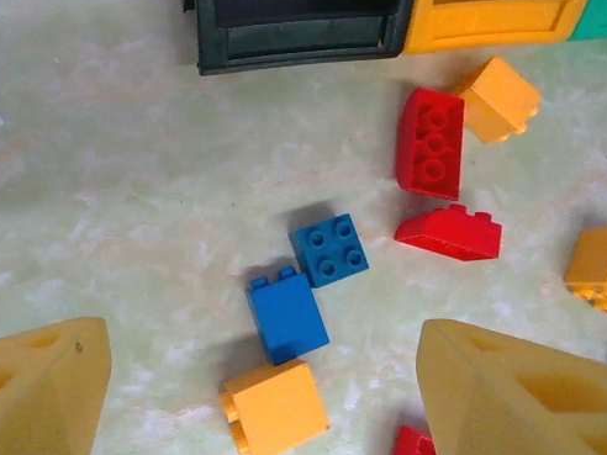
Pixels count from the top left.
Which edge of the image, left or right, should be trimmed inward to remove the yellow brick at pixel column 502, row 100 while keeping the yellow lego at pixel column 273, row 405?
Right.

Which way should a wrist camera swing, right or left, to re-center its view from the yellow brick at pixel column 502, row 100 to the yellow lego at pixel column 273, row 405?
Left.

